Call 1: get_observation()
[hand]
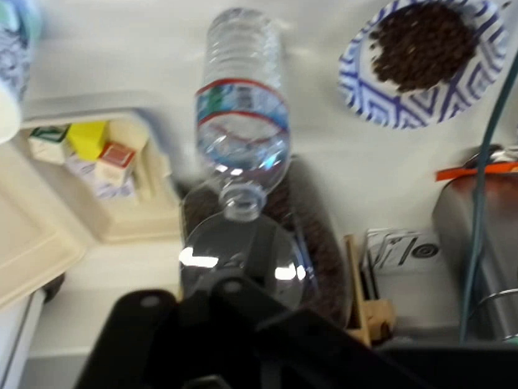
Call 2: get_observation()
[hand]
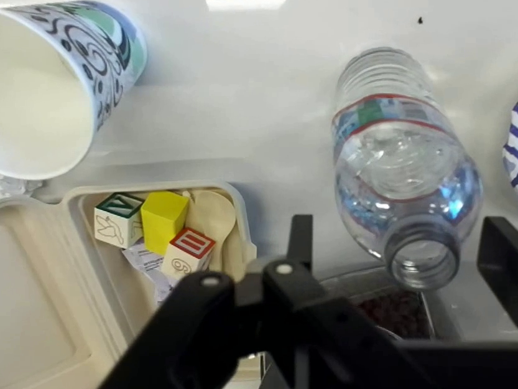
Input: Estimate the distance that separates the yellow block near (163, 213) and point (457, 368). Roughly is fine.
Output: 295 millimetres
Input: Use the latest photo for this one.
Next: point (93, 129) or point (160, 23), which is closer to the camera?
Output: point (93, 129)
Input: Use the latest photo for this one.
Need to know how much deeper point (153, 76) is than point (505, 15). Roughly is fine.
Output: 55 millimetres
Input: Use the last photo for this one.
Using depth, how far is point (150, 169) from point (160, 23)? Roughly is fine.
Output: 113 millimetres
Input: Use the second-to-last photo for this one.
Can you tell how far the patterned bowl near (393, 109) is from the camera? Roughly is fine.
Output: 441 millimetres
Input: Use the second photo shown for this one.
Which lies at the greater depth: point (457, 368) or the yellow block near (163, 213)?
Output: the yellow block near (163, 213)
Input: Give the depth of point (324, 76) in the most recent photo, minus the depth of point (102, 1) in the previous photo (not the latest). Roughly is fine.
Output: -68 millimetres
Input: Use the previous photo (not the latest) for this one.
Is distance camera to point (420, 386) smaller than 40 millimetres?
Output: no
